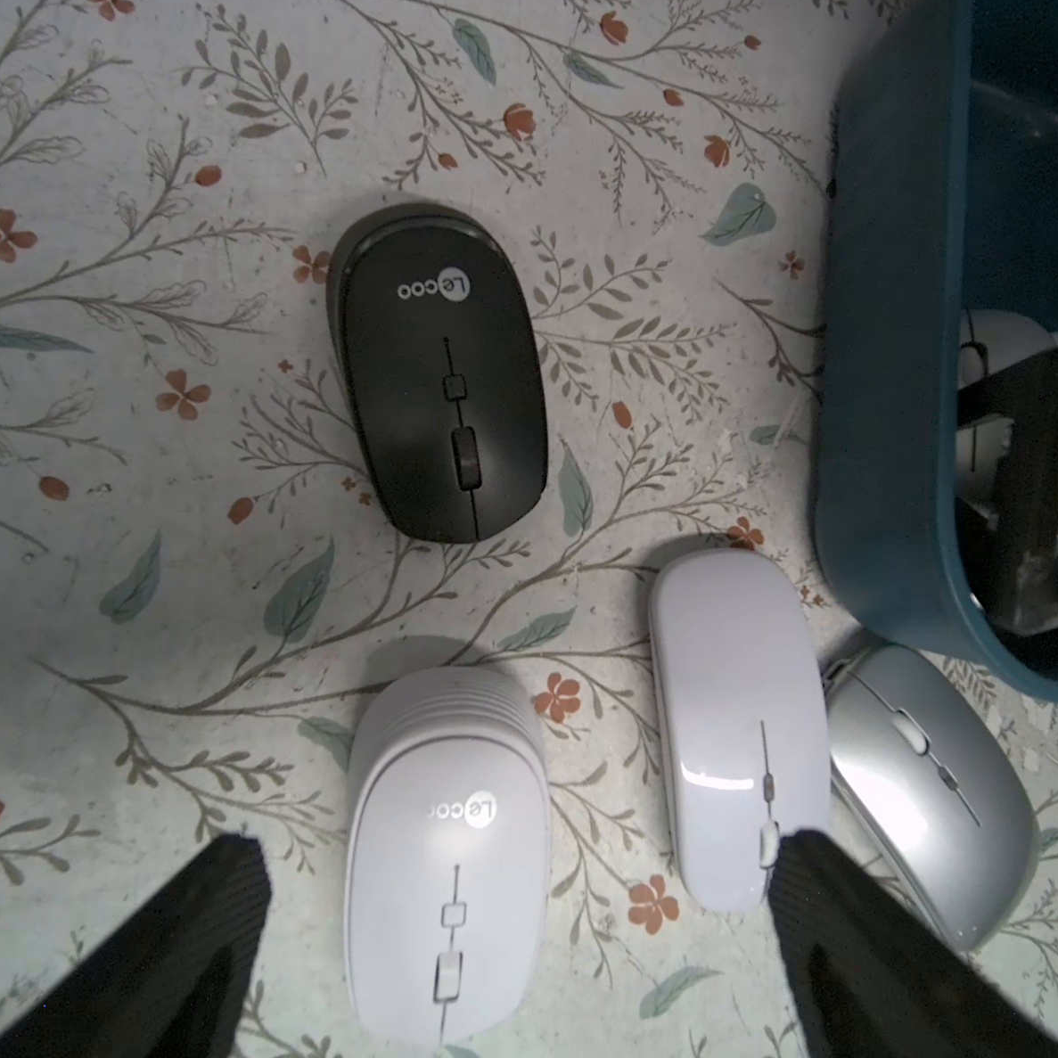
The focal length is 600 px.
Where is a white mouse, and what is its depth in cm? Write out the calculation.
Pixel: (449, 770)
Opposite edges: (348, 854), (548, 860)
Size in the image = √((548 - 348)² + (860 - 854)²) = 200 px
Physical size ≈ 5.4 cm
Depth = focal length × physical size / size in the image = 600 × 5.4 / 200 = 16.2 cm
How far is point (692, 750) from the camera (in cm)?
18.5
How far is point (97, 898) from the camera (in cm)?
16.5
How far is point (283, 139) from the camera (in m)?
0.190
